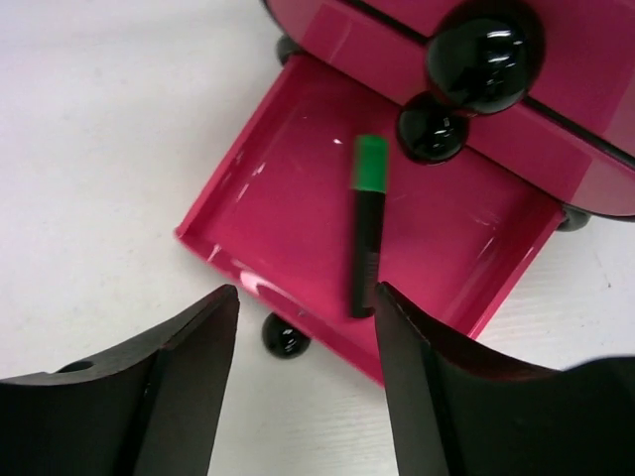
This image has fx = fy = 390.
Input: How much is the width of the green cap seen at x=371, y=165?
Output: roughly 1.8 cm
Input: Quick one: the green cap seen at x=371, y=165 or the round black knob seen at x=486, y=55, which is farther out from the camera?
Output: the green cap
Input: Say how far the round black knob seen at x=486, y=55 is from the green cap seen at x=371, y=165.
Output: roughly 12.3 cm
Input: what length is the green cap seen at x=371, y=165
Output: roughly 3.1 cm
